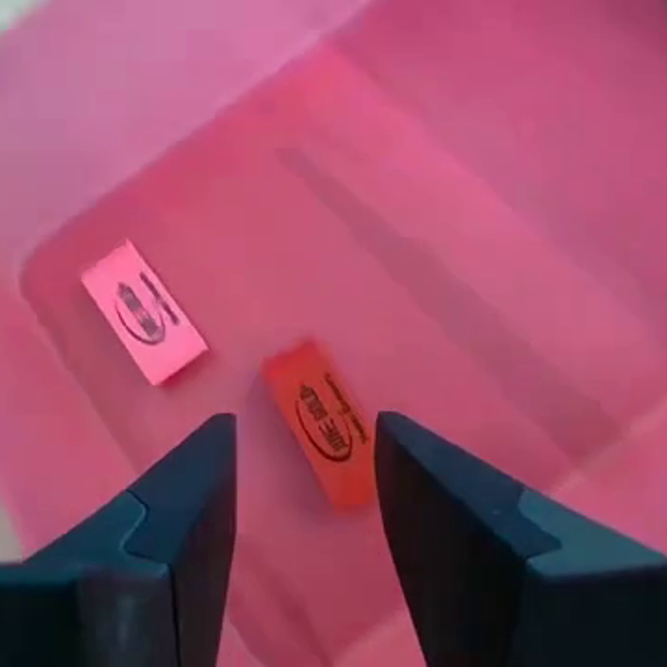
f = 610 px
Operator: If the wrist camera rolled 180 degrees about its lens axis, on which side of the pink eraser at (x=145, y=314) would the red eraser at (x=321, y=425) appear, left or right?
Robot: left
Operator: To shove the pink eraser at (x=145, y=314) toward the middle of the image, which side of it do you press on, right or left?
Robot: left
